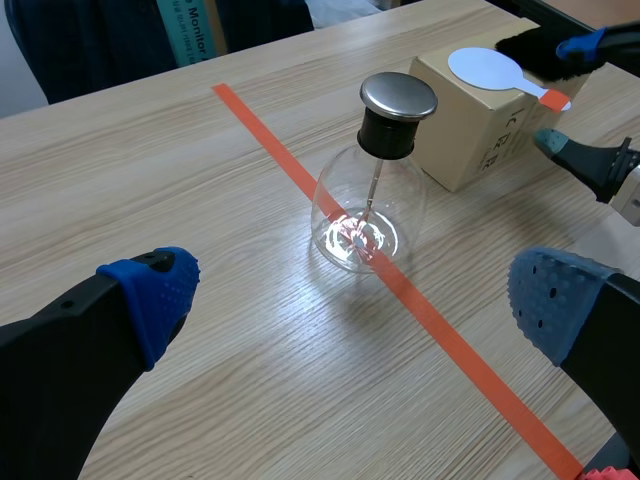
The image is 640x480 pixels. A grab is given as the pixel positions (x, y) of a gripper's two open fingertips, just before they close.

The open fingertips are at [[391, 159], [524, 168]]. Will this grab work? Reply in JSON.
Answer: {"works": false, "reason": "finger_hits_object"}

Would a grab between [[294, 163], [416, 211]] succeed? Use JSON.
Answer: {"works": false, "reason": "misses"}

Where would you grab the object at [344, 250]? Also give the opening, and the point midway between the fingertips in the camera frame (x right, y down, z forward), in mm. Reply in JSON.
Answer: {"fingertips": [[339, 119], [437, 156]], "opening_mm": 71, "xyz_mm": [42, -75, 264]}

